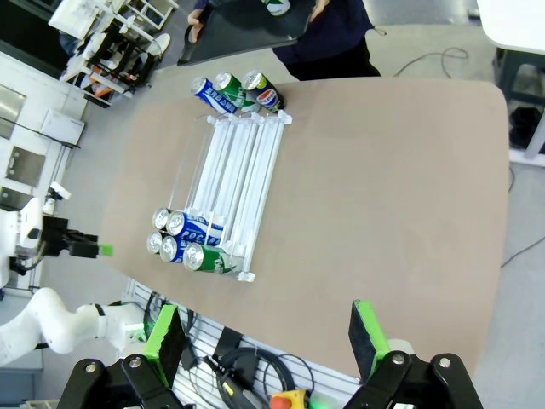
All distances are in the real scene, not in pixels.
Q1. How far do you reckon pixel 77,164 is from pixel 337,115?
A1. 3704mm

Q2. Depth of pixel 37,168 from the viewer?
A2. 3150mm

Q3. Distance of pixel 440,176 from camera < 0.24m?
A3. No

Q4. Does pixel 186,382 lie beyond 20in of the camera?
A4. Yes

